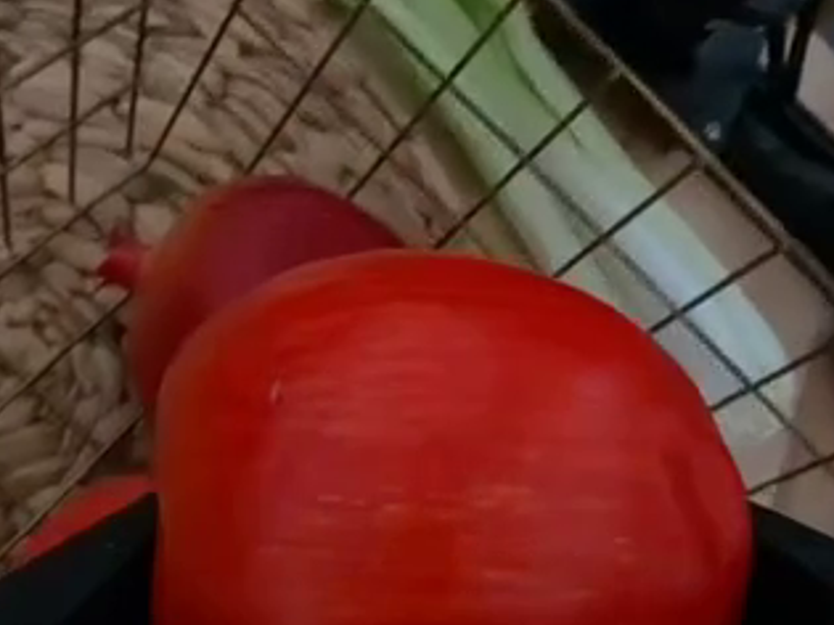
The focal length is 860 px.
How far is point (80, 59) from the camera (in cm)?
28.5
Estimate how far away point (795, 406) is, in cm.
40.9
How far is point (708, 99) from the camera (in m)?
0.421
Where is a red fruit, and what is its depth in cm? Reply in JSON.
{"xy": [263, 226], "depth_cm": 20.4}
